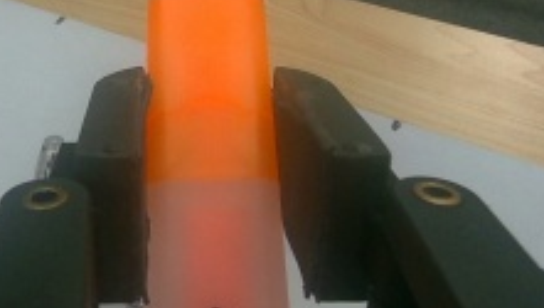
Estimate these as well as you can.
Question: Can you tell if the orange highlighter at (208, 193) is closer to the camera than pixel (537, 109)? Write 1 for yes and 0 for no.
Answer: 1

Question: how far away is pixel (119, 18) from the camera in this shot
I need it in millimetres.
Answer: 335 millimetres.

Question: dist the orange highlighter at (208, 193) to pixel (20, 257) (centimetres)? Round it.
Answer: 3 centimetres.

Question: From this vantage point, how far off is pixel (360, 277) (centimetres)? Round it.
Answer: 8 centimetres.

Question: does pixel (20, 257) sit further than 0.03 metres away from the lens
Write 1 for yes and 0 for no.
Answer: 1

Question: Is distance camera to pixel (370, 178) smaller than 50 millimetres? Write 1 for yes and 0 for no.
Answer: 0

